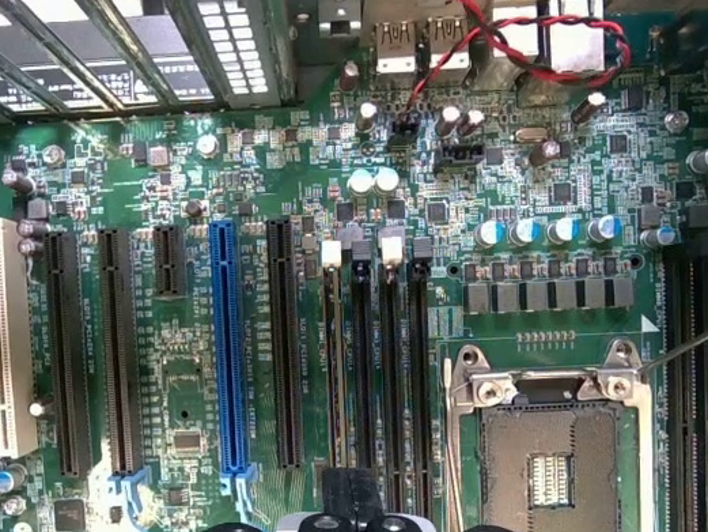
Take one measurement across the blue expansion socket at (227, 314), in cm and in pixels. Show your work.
Real size ≈ 8.9 cm
Edge pixels: (223, 220), (235, 473)
Size in pixels = √((235 - 223)² + (473 - 220)²) = 253 px
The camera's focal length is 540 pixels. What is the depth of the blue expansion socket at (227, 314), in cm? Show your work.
Distance from the camera = focal length · real size / size in pixels = 540 · 8.9 / 253 = 19.0 cm
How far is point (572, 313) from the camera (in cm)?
19.4
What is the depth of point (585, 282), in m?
0.188
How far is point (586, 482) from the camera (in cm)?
19.5
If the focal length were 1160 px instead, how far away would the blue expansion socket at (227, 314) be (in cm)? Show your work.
Distance from the camera = focal length · real size / size in pixels = 1160 · 8.9 / 253 = 40.8 cm
